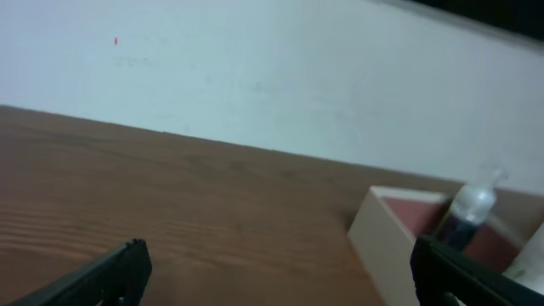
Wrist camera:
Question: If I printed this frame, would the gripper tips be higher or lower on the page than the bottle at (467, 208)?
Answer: lower

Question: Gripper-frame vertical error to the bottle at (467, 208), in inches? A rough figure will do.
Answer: down: 6

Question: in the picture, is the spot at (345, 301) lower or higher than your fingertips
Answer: lower

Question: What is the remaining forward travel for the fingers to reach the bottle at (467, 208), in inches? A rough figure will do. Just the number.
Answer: 9

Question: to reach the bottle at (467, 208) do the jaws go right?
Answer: yes

